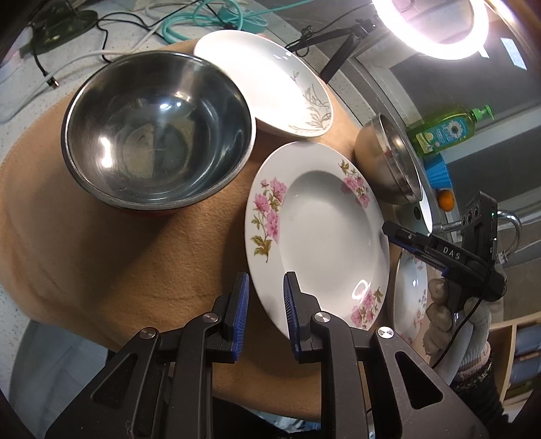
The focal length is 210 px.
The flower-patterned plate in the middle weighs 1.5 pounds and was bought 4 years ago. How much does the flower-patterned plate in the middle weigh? The flower-patterned plate in the middle weighs 1.5 pounds.
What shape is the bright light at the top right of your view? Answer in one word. Ring.
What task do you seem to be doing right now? I seem to be handling dishes on a table, with my gripper reaching over a white plate with pink flowers.
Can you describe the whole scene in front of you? I see a brown table with metal bowls and white plates, one of them decorated with pink flowers, and my black gripper fingers reaching in from the bottom. On the right are a green bottle, something blue and another black gripper, with a glowing ring light above. Cables and grey flooring are visible around the table.
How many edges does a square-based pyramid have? A square-based pyramid has eight edges.
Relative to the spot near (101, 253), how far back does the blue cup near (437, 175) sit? about 328 mm
